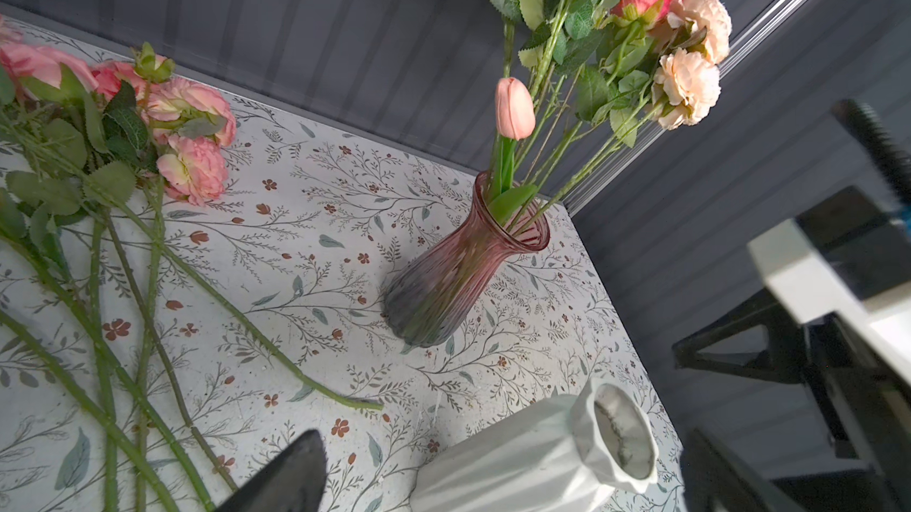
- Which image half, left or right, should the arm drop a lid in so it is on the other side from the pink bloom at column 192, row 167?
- right
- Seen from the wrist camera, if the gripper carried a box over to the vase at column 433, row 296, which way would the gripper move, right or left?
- left
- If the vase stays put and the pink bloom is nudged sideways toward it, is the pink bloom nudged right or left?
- right
